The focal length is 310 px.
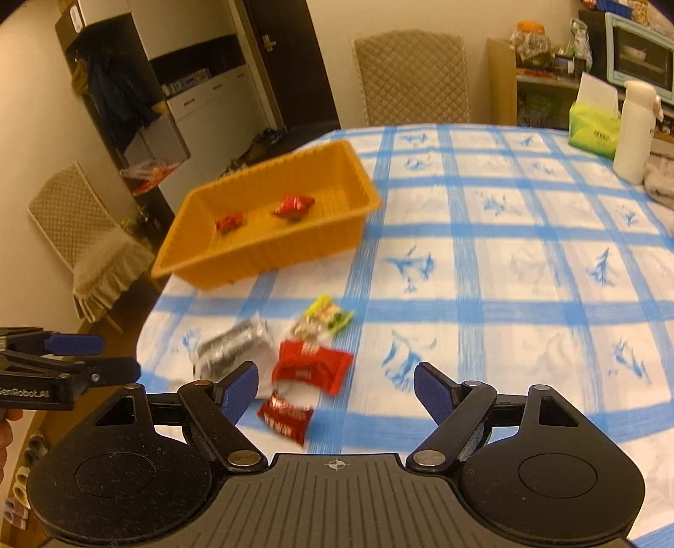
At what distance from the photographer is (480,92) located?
3.541 ft

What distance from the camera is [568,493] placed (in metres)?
0.038

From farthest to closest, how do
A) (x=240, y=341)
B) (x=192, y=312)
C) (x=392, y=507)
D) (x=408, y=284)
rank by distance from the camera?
(x=192, y=312) > (x=408, y=284) > (x=240, y=341) > (x=392, y=507)

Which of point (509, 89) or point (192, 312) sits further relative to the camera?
point (509, 89)

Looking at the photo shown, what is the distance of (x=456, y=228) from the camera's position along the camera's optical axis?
352mm

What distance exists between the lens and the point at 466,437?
63 millimetres

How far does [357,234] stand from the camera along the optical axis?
0.346m

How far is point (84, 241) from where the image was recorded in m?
1.436

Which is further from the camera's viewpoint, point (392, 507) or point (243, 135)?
point (243, 135)

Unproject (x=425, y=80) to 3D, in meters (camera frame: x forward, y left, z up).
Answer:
(0.966, -0.335, 0.800)

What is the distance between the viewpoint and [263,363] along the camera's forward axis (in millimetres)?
273

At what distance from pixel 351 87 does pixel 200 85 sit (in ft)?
4.944

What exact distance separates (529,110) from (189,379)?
1.505 m

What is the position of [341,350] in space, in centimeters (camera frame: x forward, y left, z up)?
(27.1, -0.4, -5.1)

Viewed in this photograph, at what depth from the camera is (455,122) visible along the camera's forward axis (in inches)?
41.30

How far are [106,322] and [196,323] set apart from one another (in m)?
1.793

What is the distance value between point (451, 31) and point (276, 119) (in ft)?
7.979

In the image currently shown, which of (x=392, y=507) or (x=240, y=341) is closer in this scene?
(x=392, y=507)

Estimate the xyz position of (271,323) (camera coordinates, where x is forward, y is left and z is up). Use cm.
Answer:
(31.9, 6.7, -3.3)

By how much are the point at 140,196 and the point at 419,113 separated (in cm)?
189.5

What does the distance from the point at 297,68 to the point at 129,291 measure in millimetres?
2526

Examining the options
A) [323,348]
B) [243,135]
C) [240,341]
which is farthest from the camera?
[243,135]

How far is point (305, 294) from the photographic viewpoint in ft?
1.106
